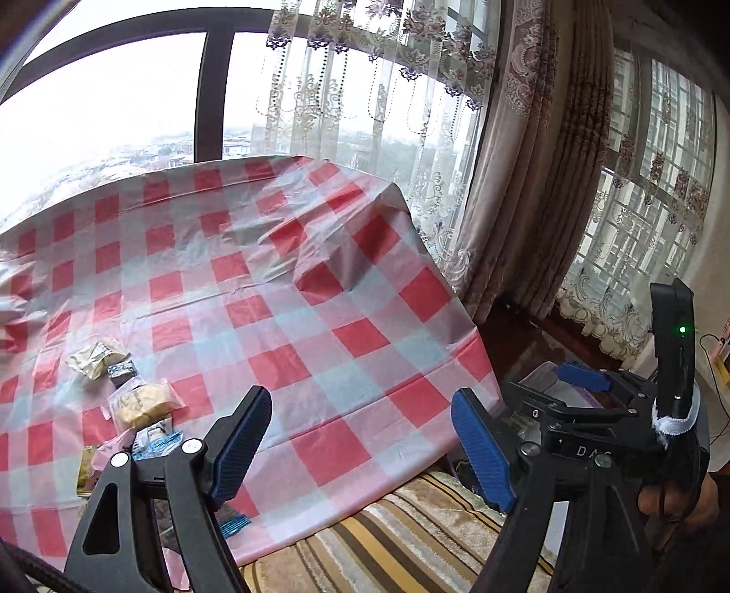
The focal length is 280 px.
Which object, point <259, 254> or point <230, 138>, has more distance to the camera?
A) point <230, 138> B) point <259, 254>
A) point <230, 138>
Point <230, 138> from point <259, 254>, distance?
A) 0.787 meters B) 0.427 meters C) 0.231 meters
B) 0.427 meters
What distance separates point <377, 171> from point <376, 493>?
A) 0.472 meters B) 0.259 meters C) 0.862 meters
C) 0.862 meters
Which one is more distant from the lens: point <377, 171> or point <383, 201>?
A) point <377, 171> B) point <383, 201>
A) point <377, 171>
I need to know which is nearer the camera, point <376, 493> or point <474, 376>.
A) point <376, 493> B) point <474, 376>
A) point <376, 493>
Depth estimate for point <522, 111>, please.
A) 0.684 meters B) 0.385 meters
A) 0.684 meters
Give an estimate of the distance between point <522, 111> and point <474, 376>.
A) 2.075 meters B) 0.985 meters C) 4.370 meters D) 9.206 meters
B) 0.985 meters
